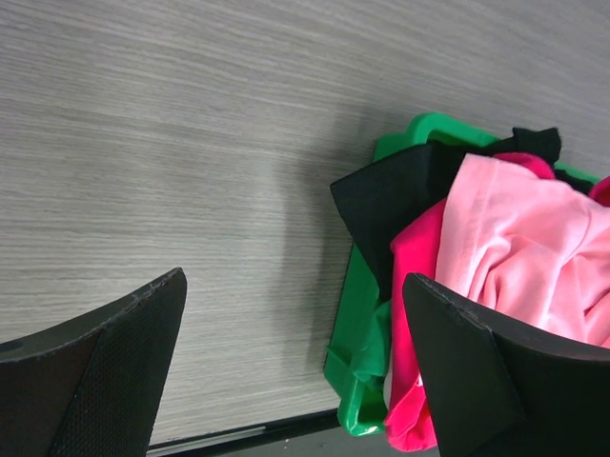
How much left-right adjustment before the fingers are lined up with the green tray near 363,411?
1.9 in to the right

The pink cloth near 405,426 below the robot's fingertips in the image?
yes

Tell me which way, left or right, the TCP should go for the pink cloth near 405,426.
right

